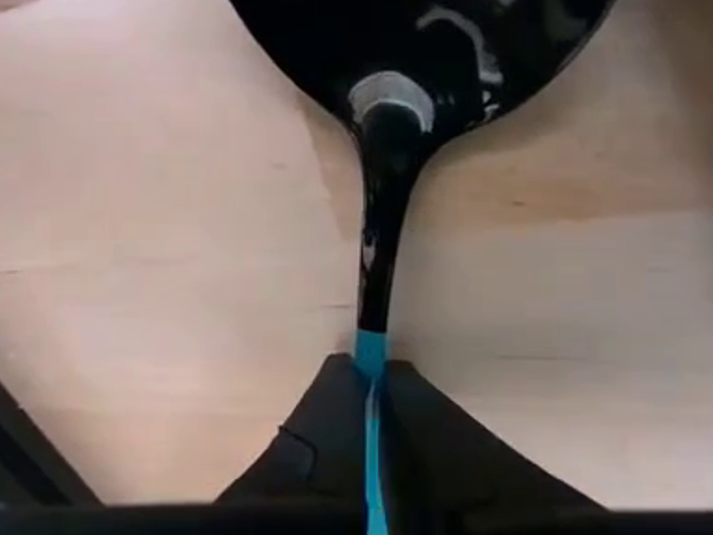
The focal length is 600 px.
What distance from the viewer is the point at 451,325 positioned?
0.271ft

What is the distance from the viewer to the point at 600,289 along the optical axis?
2.85 inches

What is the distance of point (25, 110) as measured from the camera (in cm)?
8.2

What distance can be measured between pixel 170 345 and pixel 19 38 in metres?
0.053

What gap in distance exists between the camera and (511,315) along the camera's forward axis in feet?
0.258

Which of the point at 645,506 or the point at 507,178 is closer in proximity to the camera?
the point at 507,178

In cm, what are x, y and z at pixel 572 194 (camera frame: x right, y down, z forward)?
(2.3, -0.8, 6.5)

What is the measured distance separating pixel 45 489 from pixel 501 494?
0.429ft

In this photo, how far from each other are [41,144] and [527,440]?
0.084 m

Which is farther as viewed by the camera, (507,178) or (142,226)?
(142,226)

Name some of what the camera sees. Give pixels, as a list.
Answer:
- spoon [416, 27]

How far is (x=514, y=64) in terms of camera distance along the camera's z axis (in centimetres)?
5.8

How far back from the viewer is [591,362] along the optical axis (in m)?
0.079

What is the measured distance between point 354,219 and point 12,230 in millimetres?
62

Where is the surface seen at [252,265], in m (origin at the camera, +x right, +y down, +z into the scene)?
(-0.015, 0.000, 0.086)

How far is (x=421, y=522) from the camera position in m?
0.071

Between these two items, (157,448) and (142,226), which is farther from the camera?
(157,448)

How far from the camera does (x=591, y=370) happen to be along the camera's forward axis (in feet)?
0.263
